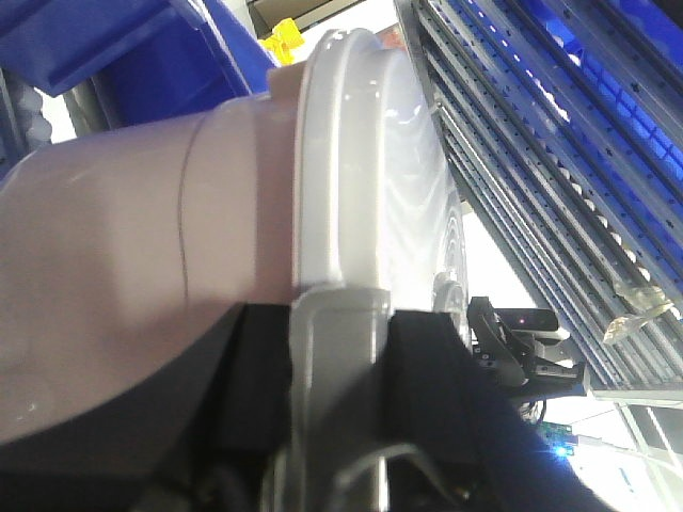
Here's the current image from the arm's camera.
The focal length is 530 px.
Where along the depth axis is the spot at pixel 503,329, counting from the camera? The distance between the lens and the spot at pixel 503,329 is 44.1cm.
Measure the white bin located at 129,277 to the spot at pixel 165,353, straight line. A straight line from the white bin located at 129,277 to the spot at pixel 165,353 would be 2.3cm long.
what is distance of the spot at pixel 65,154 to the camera The spot at pixel 65,154 has a depth from the camera of 17.5cm.
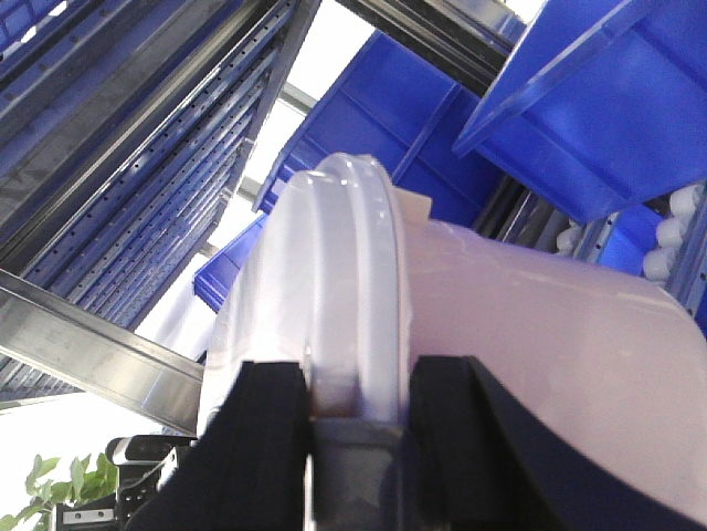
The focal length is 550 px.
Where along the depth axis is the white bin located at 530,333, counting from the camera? The distance between the lens and the white bin located at 530,333 is 13.9cm.
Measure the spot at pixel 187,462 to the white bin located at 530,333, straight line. A straight line from the spot at pixel 187,462 to the white bin located at 530,333 would be 9.1cm long.
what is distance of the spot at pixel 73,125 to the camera The spot at pixel 73,125 has a depth from the camera of 54.2cm.
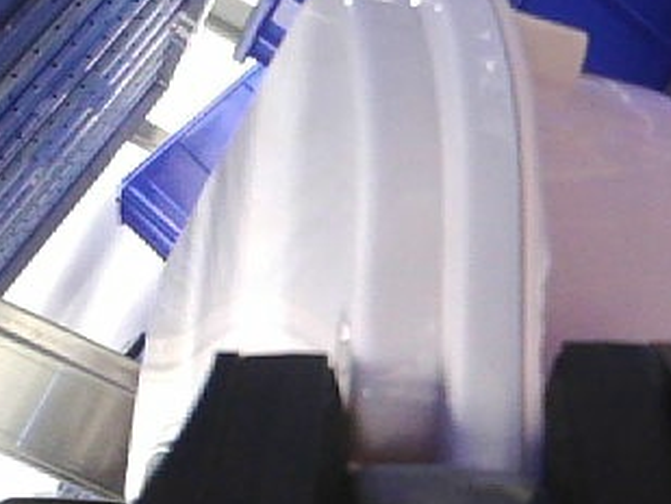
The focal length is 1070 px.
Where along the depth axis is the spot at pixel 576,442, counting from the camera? The distance between the lens and the spot at pixel 576,442 is 9.4cm.
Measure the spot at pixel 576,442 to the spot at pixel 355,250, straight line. A straight line from the spot at pixel 576,442 to the spot at pixel 355,250 would be 3.4cm long.
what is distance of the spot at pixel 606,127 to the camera The spot at pixel 606,127 has a depth from the camera of 14.3cm.
